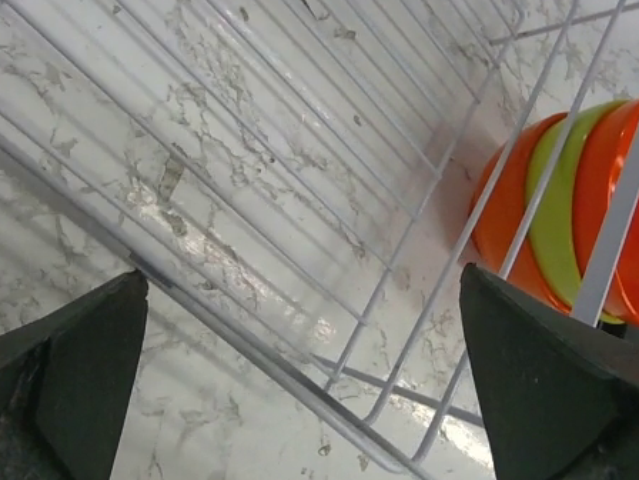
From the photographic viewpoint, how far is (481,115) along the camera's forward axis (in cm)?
34.7

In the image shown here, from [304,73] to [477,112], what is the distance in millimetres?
127

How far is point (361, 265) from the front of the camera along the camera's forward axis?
0.288 m

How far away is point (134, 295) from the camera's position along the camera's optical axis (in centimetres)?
13.7

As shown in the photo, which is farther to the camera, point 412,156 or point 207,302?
point 412,156

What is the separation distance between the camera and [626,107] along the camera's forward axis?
0.252m

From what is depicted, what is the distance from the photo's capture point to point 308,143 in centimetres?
27.4

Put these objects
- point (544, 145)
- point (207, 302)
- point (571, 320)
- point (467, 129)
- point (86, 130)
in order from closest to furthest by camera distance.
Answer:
1. point (571, 320)
2. point (86, 130)
3. point (207, 302)
4. point (544, 145)
5. point (467, 129)

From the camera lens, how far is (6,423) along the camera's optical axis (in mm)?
81

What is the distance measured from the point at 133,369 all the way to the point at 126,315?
0.015 metres

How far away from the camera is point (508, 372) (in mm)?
115

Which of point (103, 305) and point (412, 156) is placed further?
point (412, 156)

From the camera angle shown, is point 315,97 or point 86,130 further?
point 315,97

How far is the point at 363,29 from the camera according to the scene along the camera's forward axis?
0.976 ft

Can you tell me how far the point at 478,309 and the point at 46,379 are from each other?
0.093 metres

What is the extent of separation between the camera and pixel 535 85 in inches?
14.97

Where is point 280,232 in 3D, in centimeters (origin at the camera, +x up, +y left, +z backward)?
(0.4, 1.8, -26.2)

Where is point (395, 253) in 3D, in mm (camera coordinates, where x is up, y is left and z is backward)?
(-7, -40, -295)

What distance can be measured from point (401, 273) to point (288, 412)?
3.72 inches

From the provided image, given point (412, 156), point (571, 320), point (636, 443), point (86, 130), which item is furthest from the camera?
point (412, 156)

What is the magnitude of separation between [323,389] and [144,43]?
17.4cm

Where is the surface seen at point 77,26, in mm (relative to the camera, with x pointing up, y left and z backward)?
(85, 97, -216)

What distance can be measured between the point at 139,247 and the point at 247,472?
0.109 metres
